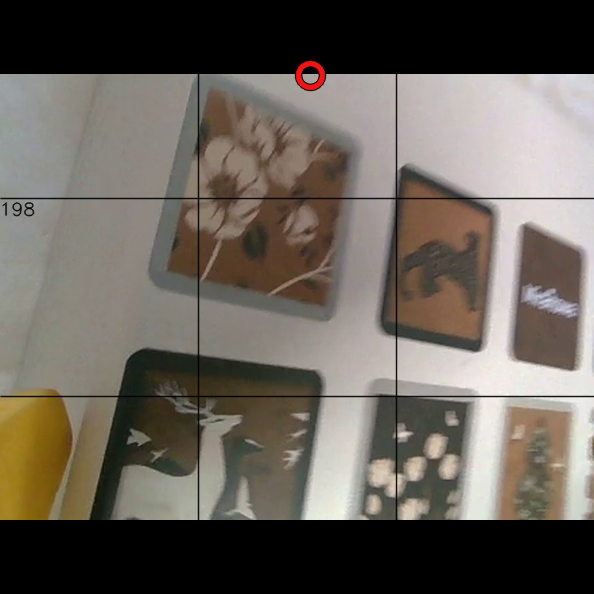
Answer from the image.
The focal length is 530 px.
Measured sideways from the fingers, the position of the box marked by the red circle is 0.5 cm left.
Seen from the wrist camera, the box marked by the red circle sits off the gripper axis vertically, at 5.2 cm up.
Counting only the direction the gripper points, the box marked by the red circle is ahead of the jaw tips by 4.0 cm.
